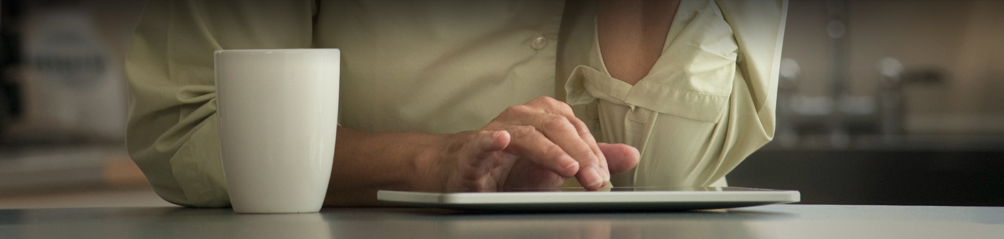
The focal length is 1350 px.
**Question:** Planning a pinch grasp on the white ceramic mug at column 277, row 126: how wide is it?
**Answer:** A gripper closing on the white ceramic mug at column 277, row 126 needs an opening of about 0.075 m.

**Question:** Give the 3D distance separating the tablet at column 596, row 199 and the white ceramic mug at column 277, row 126.
**Answer:** distance from the tablet at column 596, row 199 to the white ceramic mug at column 277, row 126 is roughly 0.212 m

**Question:** The tablet at column 596, row 199 — real length?
**Answer:** The span of the tablet at column 596, row 199 along its longest direction is 0.248 m.

